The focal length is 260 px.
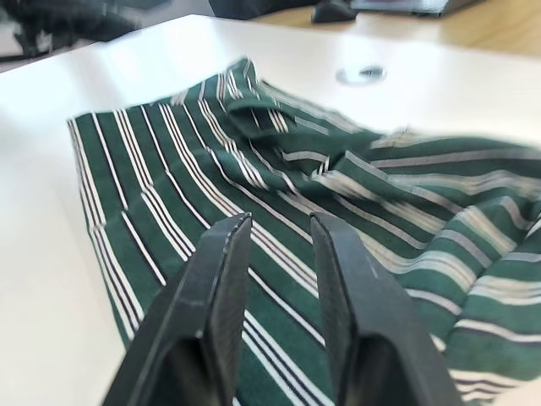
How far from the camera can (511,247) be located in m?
0.13

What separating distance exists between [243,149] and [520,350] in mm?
217

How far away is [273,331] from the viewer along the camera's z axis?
125 millimetres

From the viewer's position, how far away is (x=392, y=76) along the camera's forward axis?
12.33 inches

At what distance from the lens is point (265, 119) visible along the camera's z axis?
24.0cm

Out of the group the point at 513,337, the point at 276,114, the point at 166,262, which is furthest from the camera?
the point at 276,114

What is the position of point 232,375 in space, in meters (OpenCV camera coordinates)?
(-0.011, 0.041, 0.066)

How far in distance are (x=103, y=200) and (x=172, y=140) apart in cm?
8.5

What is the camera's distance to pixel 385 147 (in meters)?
0.19

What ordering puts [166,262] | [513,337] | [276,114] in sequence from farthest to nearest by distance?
[276,114], [166,262], [513,337]

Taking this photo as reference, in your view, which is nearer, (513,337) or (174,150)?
(513,337)

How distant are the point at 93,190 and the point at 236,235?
203 mm

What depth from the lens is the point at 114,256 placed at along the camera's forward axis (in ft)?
0.56

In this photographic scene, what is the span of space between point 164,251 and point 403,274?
144mm

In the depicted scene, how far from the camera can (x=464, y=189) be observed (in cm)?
15.4

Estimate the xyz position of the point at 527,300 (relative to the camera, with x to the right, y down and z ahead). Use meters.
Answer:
(0.117, 0.040, 0.116)

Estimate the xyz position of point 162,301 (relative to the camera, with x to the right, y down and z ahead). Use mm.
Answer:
(-25, 20, 59)

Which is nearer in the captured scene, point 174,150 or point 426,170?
point 426,170

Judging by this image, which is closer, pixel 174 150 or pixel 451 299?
pixel 451 299

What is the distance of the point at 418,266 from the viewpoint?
0.13 metres

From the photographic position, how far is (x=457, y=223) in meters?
0.14

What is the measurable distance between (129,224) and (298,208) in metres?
0.12
